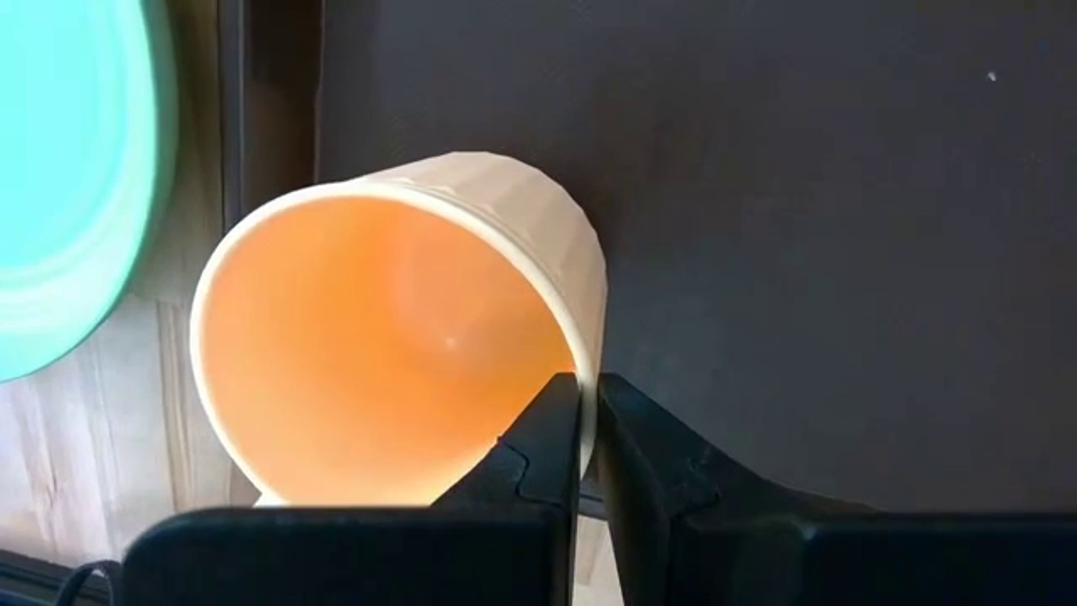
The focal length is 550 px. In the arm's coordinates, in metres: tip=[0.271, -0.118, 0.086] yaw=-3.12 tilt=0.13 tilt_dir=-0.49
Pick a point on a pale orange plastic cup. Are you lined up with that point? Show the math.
Pale orange plastic cup: pixel (404, 329)
Where the gripper would land: (600, 299)
Gap right in the picture ≈ -0.058 m
Gap up in the picture ≈ -0.003 m
Picture right, in the arm's axes = (cos(yaw), sin(yaw)) = (cos(-3.12), sin(-3.12)) = (-1.000, -0.022)
Picture up, in the arm's axes = (-sin(yaw), cos(yaw)) = (0.022, -1.000)
Move = gap right · picture right + gap up · picture up = -0.058 · (-1.000, -0.022) + (-0.003) · (0.022, -1.000) = (0.058, 0.004) m
New position = tip + move = (0.271, -0.118) + (0.058, 0.004) = (0.329, -0.114) m
Length of the move = √(0.058² + 0.004²) = 0.058 m
Lined up (within 0.02 m)? 0.058 ≥ 0.02, so no
